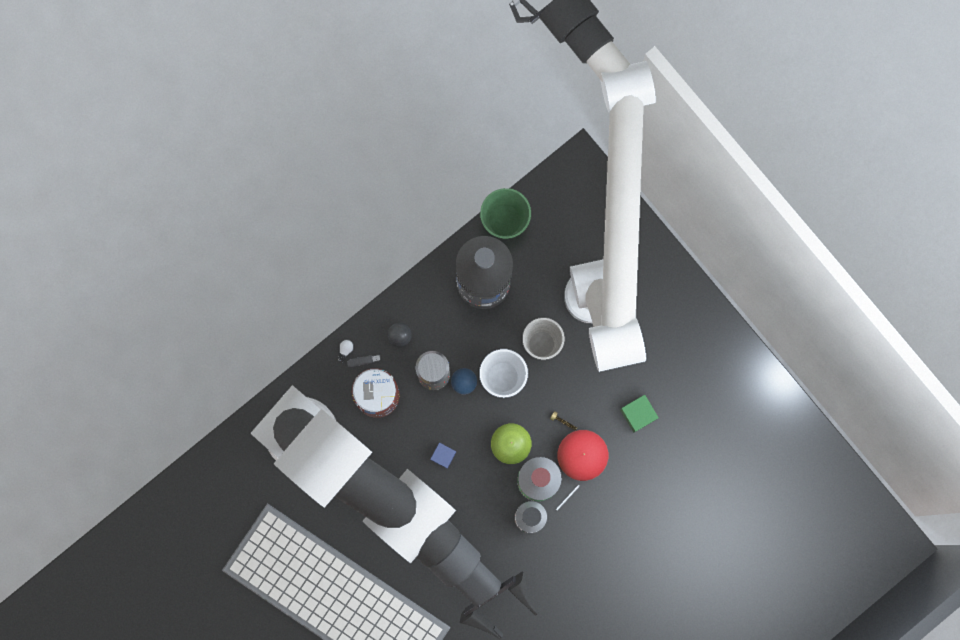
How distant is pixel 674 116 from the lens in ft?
12.034

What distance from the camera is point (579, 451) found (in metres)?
3.547

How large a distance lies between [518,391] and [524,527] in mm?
217

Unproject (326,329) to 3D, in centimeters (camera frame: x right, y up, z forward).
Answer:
(-30.3, -1.9, 437.8)

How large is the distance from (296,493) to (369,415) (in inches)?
6.97

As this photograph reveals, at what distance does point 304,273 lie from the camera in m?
4.390

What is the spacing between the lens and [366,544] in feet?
11.827

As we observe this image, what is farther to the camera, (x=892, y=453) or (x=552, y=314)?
(x=892, y=453)

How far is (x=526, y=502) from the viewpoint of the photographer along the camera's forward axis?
3.530 m

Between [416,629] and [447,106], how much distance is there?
1.257m

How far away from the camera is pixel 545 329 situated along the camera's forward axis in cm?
361.5

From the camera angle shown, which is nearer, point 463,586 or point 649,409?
point 463,586

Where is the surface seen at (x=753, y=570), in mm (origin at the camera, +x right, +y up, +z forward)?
(444, -406, 3602)

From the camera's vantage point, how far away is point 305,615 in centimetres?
357.6

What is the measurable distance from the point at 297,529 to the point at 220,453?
0.178 meters

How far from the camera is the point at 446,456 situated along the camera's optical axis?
359.0 cm

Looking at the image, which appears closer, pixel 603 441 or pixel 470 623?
pixel 470 623
